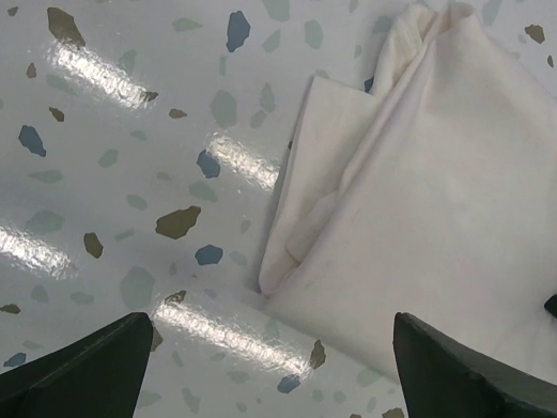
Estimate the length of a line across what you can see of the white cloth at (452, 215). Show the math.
True span ~ 20.4 cm
Endpoints: (377, 367), (524, 71)
Span in pixels = sqrt((524 - 377)**2 + (367 - 71)**2) = 330 px
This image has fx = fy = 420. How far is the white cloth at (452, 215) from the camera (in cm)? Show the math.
Depth = focal length * true span / span in pixels = 420 * 20.4 / 330 = 26.0 cm
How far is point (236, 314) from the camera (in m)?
0.252
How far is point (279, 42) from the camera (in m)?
0.234
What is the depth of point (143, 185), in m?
0.223
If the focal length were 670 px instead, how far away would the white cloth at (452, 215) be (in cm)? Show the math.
Depth = focal length * true span / span in pixels = 670 * 20.4 / 330 = 41.4 cm
